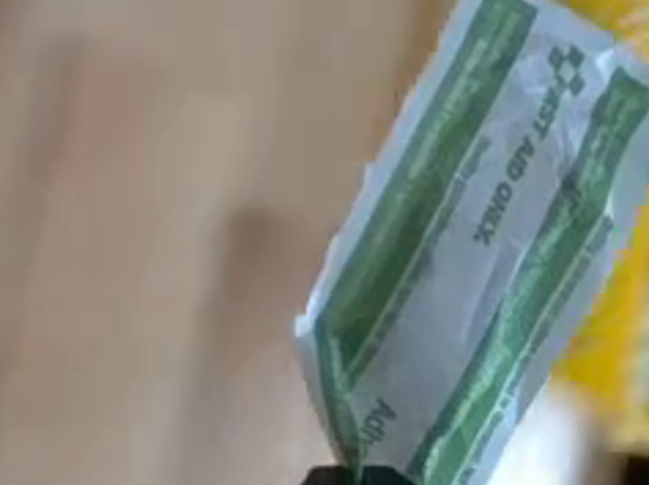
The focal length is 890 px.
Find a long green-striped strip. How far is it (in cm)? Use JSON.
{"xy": [417, 195], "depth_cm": 11.0}
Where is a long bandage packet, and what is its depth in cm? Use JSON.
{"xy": [477, 242], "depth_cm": 11.0}
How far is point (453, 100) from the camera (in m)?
0.109
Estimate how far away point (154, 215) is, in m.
0.190
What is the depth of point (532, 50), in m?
0.109
